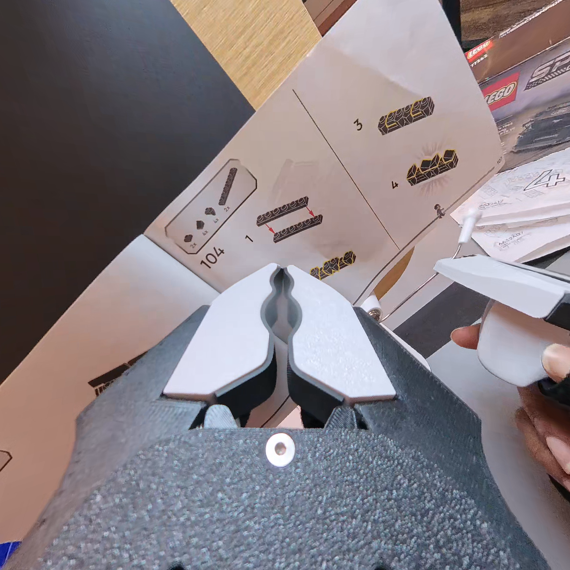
(1) Is it the case that the lego box at column 530, row 80 is closer to the camera than the open instruction booklet at column 354, row 129? Reply YES or NO.
Solution: NO
(2) Is it the case that the point at column 552, row 432 is closer to the camera than the dark panel at column 92, row 154? Reply YES or NO.
Solution: NO
(3) Is it the case that the point at column 311, row 11 is closer to the camera than the point at column 285, row 252? Reply YES or NO.
Solution: NO
(4) Is it the case that the point at column 162, row 206 is closer to the camera than the point at column 518, row 214? Reply YES or NO.
Solution: YES
(5) Is it the case that the point at column 537, row 27 is closer to the camera than the point at column 193, row 185? Reply YES or NO.
Solution: NO
